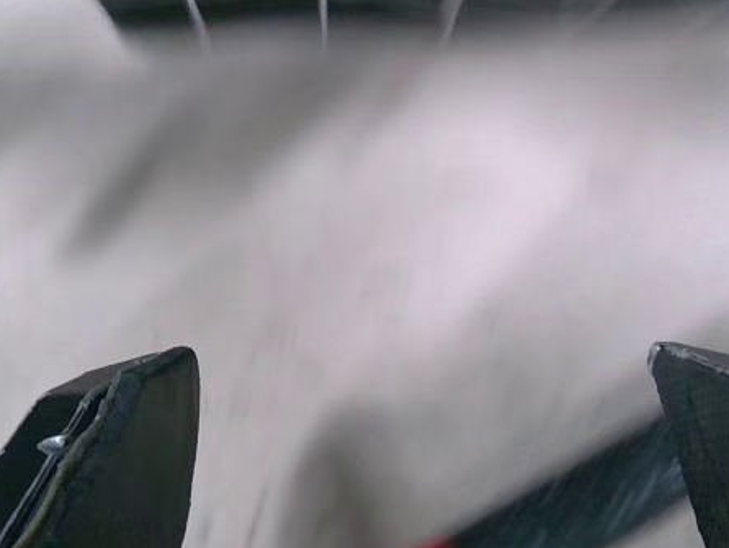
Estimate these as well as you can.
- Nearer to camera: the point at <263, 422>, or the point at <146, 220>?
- The point at <263, 422>.
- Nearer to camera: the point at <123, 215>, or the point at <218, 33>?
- The point at <123, 215>.
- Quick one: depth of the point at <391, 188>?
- 6.7in.
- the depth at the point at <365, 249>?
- 6.2in.
